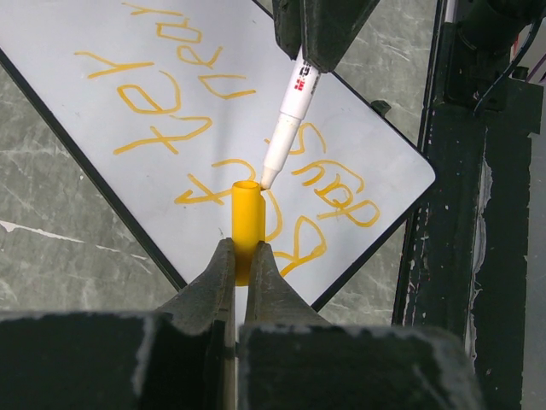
farther of the surface at (290,182) and the surface at (511,288): the surface at (511,288)
range to the surface at (525,240): 38.8 cm
the surface at (58,38) depth from viewpoint: 26.8 cm
the surface at (407,207) camera distance: 32.1 cm
